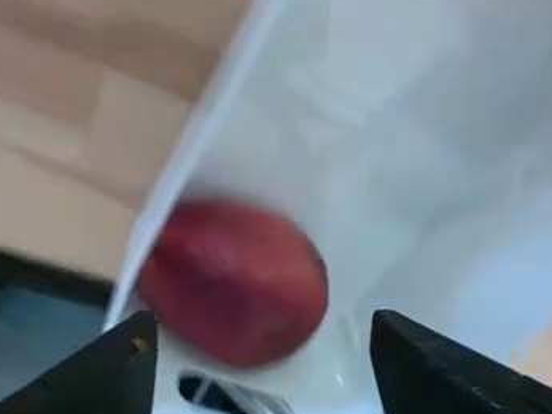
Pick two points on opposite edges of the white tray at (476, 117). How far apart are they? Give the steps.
Real size ≈ 16.0 cm
Edges: (251, 11), (543, 329)
Apparent size = √((543 - 251)² + (329 - 11)²) = 432 px
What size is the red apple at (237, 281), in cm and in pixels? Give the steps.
Real size ≈ 7.1 cm
Edges: (157, 240), (318, 324)
Apparent size = √((318 - 157)² + (324 - 240)²) = 182 px
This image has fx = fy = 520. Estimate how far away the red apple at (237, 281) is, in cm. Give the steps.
Distance from the camera = focal length × real size / apparent size = 520 × 7.1 / 182 = 20.3 cm
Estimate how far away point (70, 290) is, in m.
0.253
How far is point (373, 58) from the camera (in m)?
0.203
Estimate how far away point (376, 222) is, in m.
0.246
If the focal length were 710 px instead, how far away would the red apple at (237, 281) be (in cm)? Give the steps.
Distance from the camera = focal length × real size / apparent size = 710 × 7.1 / 182 = 27.7 cm
